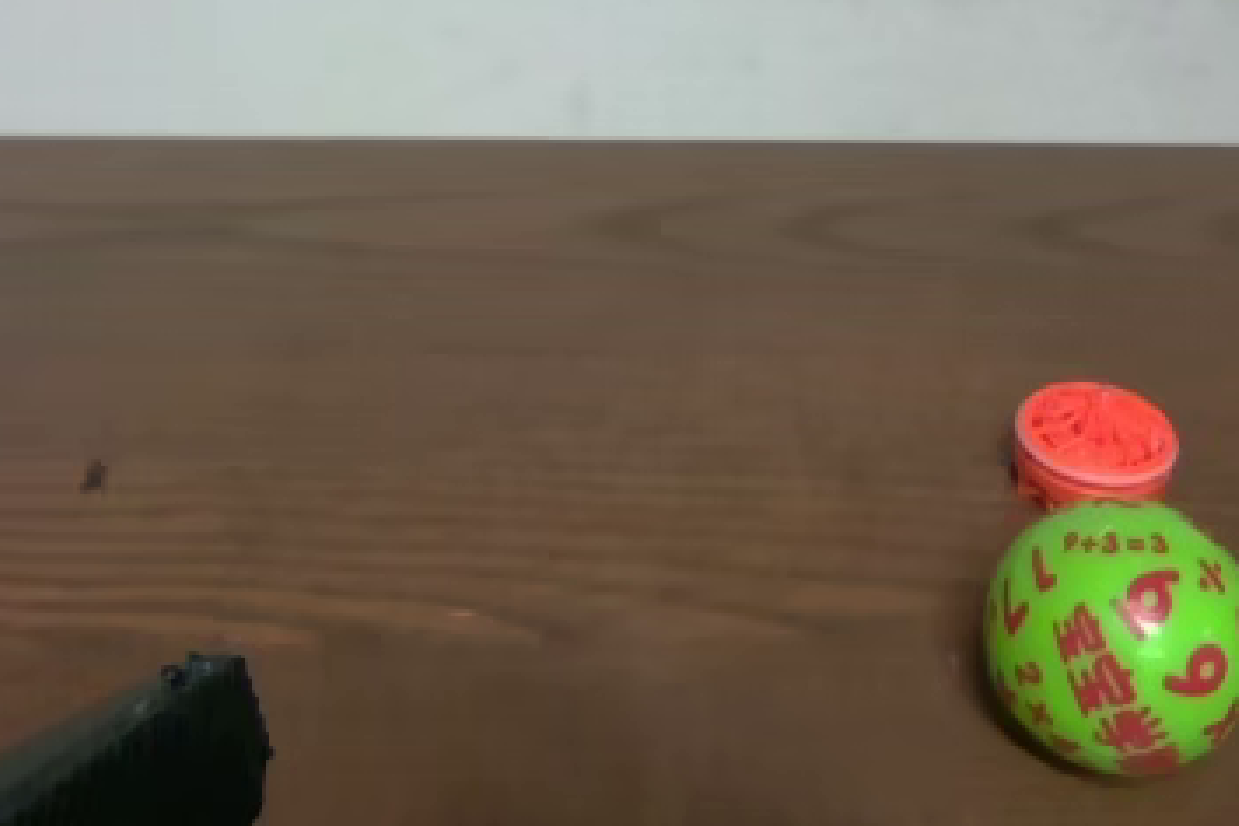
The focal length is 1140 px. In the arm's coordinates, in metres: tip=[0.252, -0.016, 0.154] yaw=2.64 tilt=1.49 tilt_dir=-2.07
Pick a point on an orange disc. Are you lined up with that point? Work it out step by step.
Orange disc: at (1097, 435)
Where the gripper would land, going straight down: below the image
Offset right in the image: about 0.107 m
Offset up in the image: about 0.231 m
Image right, in the arm's axes = (cos(yaw), sin(yaw)) = (cos(2.64), sin(2.64)) = (-0.877, 0.481)
Image up, in the arm's axes = (-sin(yaw), cos(yaw)) = (-0.481, -0.877)
Move = offset right * image right + offset up * image up = 0.107 * (-0.877, 0.481) + 0.231 * (-0.481, -0.877) = (-0.205, -0.151) m
Target = tip + move = (0.252, -0.016) + (-0.205, -0.151) = (0.047, -0.167) m
Length of the move = sqrt((-0.205)^2 + (-0.151)^2) = 0.255 m
Lined up (within 0.02 m)? 0.255 >= 0.02, so no
